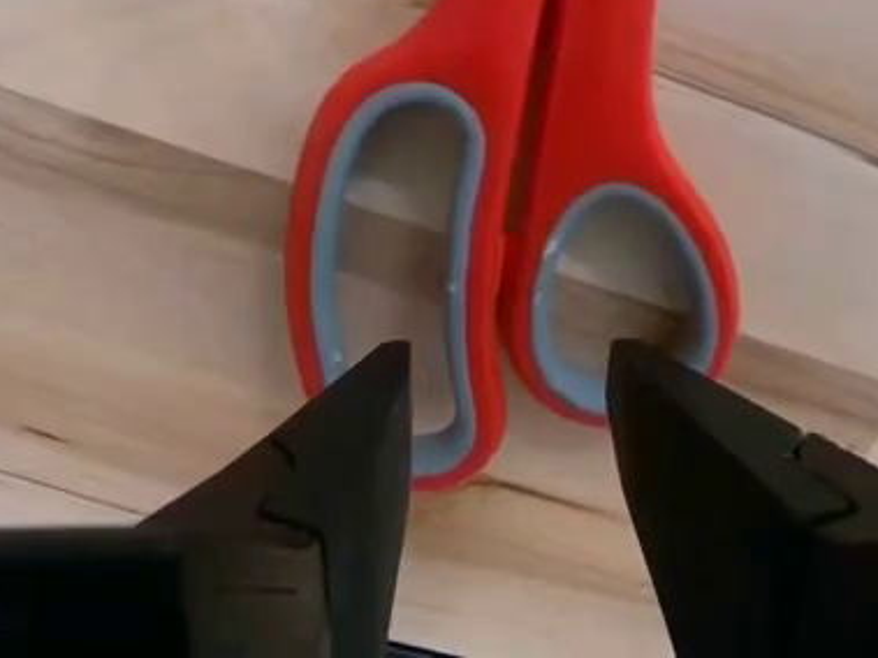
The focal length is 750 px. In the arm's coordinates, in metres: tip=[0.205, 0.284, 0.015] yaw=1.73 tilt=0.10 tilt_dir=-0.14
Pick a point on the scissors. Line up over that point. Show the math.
Scissors: at (510, 172)
Where the gripper would land: (519, 316)
Gap right in the image: about -0.002 m
Gap up in the image: about 0.025 m
Image right, in the arm's axes = (cos(yaw), sin(yaw)) = (cos(1.73), sin(1.73)) = (-0.159, 0.987)
Image up, in the arm's axes = (-sin(yaw), cos(yaw)) = (-0.987, -0.159)
Move = gap right * image right + gap up * image up = -0.002 * (-0.159, 0.987) + 0.025 * (-0.987, -0.159) = (-0.024, -0.006) m
Target = tip + move = (0.205, 0.284) + (-0.024, -0.006) = (0.181, 0.278) m
Distance to move = sqrt((-0.024)^2 + (-0.006)^2) = 0.025 m
Lined up already (within 0.02 m)? 0.025 >= 0.02, so no
